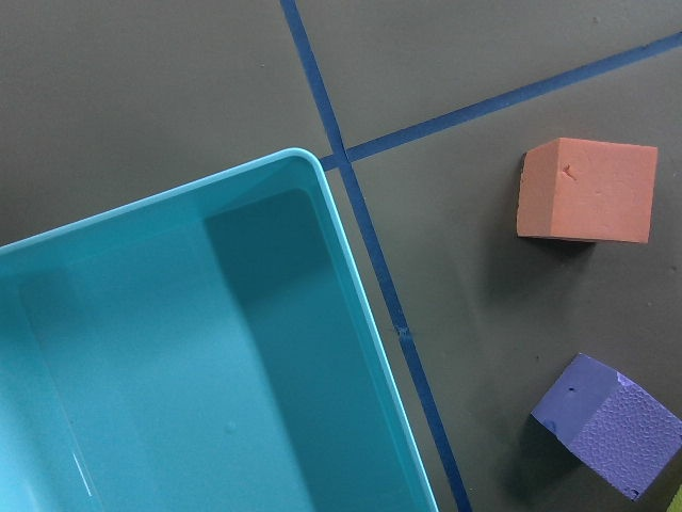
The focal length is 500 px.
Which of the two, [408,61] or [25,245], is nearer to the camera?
[25,245]

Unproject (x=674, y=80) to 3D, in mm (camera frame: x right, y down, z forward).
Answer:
(244, -131, 361)

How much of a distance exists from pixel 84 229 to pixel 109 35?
0.164 meters

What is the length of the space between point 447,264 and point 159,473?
261 mm

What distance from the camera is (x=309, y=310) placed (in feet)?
1.181

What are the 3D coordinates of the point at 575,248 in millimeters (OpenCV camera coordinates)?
(173, -8, 366)

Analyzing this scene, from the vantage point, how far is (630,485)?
317mm

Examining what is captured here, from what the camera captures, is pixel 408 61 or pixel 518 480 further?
pixel 518 480

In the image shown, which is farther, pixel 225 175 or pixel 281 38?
pixel 281 38

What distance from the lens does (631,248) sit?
36.8cm

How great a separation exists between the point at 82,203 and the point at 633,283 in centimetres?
40.6

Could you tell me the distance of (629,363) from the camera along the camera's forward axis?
1.225 feet

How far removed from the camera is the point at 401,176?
1.174 ft

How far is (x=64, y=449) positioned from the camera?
1.174 feet

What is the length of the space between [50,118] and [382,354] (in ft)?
0.925

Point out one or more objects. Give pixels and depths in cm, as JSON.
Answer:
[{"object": "purple cube", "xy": [607, 426], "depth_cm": 31.5}, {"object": "orange cube", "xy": [586, 191], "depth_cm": 30.4}]

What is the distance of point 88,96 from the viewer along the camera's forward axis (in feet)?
1.135

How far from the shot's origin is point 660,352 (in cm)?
37.4
